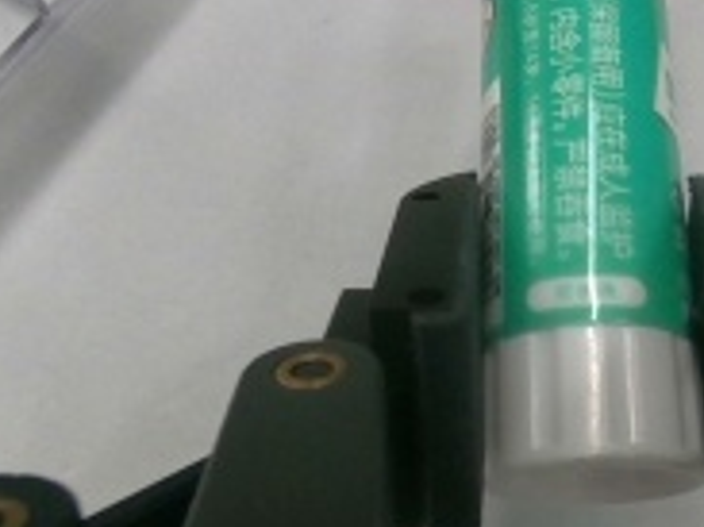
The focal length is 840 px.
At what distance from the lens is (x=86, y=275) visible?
0.523 feet

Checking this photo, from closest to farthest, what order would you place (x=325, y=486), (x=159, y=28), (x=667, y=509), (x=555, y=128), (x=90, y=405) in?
(x=325, y=486) < (x=555, y=128) < (x=667, y=509) < (x=90, y=405) < (x=159, y=28)

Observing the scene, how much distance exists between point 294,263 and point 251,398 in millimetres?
80

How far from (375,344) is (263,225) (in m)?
0.079

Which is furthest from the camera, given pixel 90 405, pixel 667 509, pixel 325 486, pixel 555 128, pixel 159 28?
pixel 159 28

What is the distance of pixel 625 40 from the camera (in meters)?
0.100

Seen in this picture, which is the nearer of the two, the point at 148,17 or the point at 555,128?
the point at 555,128

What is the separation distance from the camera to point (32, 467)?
0.147m

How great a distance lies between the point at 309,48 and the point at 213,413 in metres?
0.074

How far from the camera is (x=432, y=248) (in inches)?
3.62

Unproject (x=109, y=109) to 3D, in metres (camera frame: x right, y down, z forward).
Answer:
(-0.044, -0.029, 0.172)

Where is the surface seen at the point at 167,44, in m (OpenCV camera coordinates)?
(-0.034, -0.042, 0.176)

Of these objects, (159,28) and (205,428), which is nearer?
(205,428)

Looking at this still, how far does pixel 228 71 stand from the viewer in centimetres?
17.2

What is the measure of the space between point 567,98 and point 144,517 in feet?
0.205

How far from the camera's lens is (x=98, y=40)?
17.9 cm

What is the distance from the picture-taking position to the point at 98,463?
145mm

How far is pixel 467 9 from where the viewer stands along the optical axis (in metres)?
0.172

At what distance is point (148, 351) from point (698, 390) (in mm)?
98

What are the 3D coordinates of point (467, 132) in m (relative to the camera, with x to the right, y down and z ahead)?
(0.022, -0.025, 0.161)

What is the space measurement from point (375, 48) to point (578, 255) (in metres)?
0.097

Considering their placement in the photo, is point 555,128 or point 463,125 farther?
point 463,125

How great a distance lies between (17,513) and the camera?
6.6 centimetres
